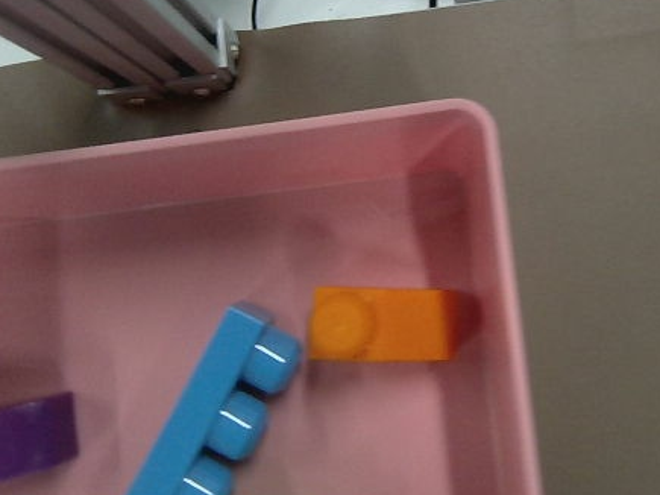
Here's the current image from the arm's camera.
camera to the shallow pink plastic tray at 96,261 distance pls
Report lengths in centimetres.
35.4
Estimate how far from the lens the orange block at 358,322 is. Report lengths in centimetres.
29.8
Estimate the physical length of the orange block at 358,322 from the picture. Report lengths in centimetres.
6.4
